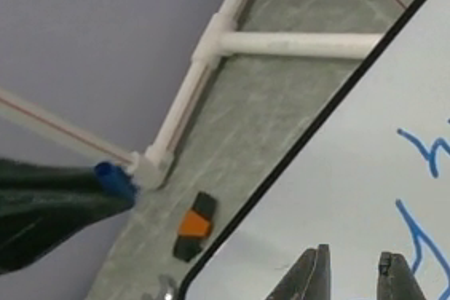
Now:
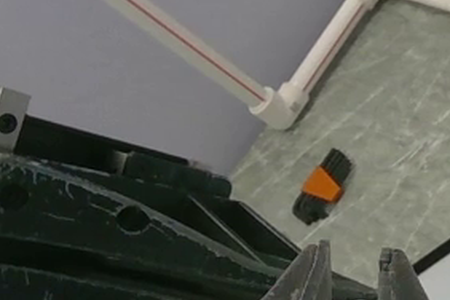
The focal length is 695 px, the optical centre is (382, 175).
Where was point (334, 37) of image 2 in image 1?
[186, 98]
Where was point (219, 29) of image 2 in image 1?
[80, 110]
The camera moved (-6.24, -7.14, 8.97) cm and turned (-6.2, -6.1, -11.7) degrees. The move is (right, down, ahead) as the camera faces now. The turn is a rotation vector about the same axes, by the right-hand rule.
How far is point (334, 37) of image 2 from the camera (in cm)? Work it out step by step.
Match in image 1: (186, 98)
Lens distortion: small
Corrected for the turn = (186, 98) rotated by (6.2, 6.1, 11.7) degrees = (287, -7)
Disparity in x = 287 - 334 = -47 px
Pixels from centre = 287 - 382 = -95 px
Depth = (focal length * move right - pixels from centre * move ahead) / disparity = (695 * (-6.24) - (-95) * 8.97) / (-47) = (-4336.8 - (-852.15)) / (-47) = -3484.65 / (-47) = 74.1 cm
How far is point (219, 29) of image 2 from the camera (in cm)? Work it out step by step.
Match in image 1: (80, 110)
Lens distortion: small
Corrected for the turn = (80, 110) rotated by (6.2, 6.1, 11.7) degrees = (185, -14)
Disparity in y = -14 - 29 = -43 px
Pixels from centre = -14 - 175 = -189 px
Depth = (focal length * move down - pixels from centre * move ahead) / disparity = (695 * (-7.14) - (-189) * 8.97) / (-43) = (-4962.3 - (-1695.33)) / (-43) = -3266.97 / (-43) = 76.0 cm
